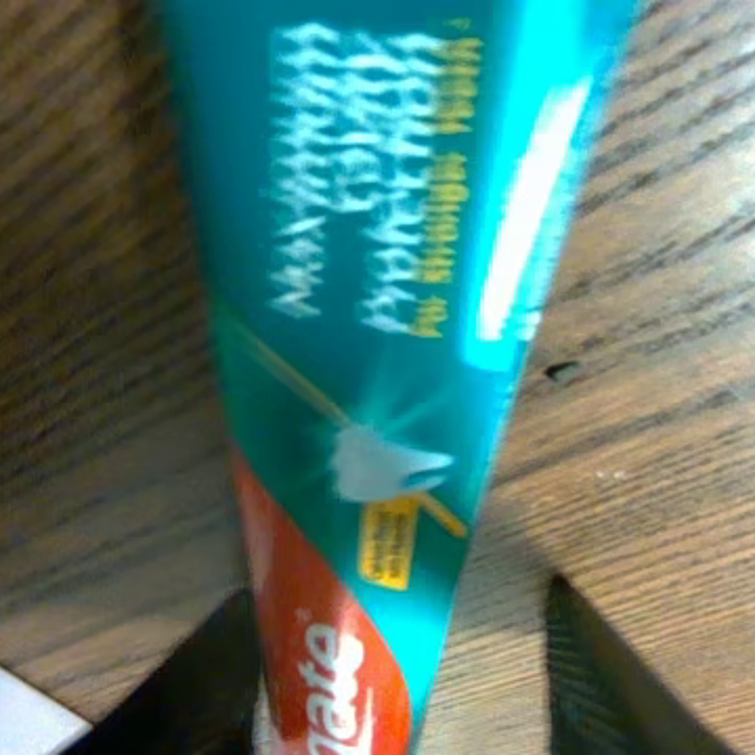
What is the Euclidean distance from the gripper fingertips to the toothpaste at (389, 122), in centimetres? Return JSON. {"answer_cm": 7.2}
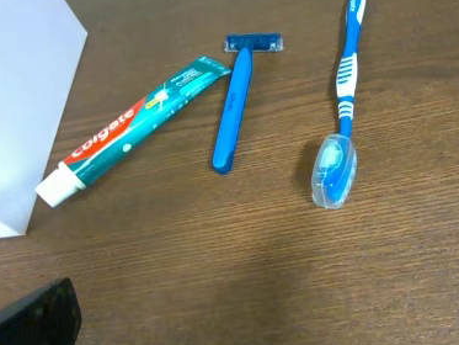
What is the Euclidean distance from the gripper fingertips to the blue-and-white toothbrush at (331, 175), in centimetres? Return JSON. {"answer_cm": 11.9}
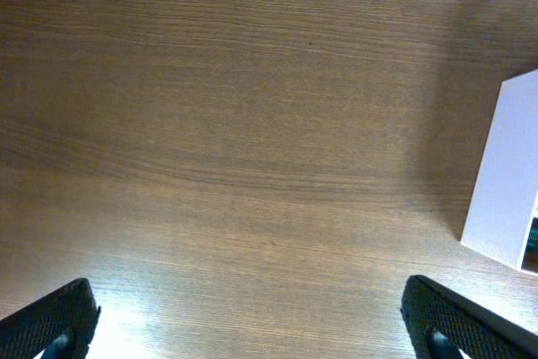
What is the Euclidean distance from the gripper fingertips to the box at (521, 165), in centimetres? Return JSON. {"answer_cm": 33.0}
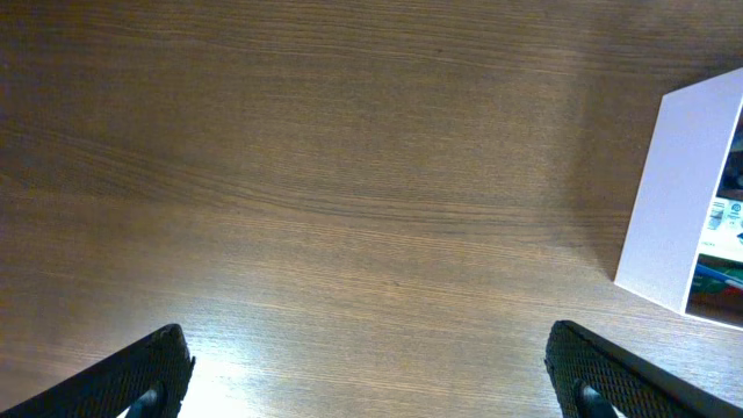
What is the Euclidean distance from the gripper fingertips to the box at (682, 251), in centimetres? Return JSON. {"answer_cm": 31.3}
